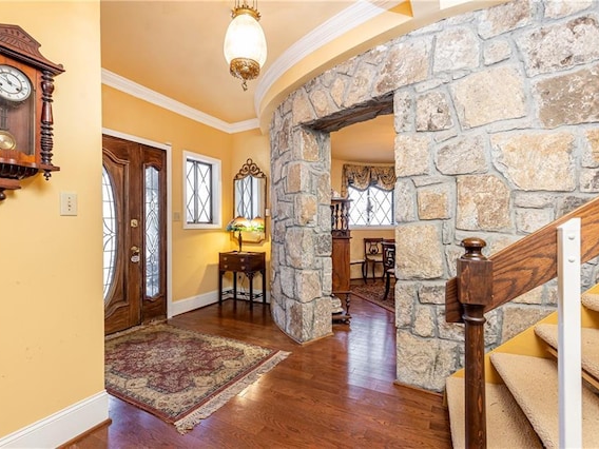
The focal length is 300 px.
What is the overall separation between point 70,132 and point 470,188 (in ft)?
7.50

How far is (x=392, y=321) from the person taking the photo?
350 cm

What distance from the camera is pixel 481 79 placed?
6.00 ft

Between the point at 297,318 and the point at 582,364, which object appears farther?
the point at 297,318

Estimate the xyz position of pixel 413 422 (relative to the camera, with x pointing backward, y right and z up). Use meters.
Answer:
(-1.72, 0.64, -1.11)

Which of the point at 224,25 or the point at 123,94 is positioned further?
the point at 123,94

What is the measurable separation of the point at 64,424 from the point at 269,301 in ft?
9.02

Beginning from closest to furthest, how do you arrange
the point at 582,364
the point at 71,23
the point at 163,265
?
the point at 582,364 < the point at 71,23 < the point at 163,265

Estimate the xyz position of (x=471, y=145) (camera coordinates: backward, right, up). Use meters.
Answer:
(-1.86, 1.03, 0.47)

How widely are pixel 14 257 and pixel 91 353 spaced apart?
66cm

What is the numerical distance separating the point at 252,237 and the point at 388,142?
273 centimetres

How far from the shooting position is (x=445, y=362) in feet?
6.44

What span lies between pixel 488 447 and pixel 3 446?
2.09 m

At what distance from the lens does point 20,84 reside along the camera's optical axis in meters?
1.33

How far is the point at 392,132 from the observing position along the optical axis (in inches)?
177

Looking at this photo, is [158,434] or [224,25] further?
[224,25]

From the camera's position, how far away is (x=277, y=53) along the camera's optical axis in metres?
2.63

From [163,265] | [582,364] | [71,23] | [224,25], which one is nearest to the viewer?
[582,364]

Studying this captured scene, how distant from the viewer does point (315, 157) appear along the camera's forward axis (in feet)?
9.70

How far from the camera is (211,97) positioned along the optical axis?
3467 millimetres

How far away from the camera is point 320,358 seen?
99.1 inches

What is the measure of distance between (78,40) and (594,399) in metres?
2.91

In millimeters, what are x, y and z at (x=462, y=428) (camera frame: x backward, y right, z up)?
(-1487, 780, -982)
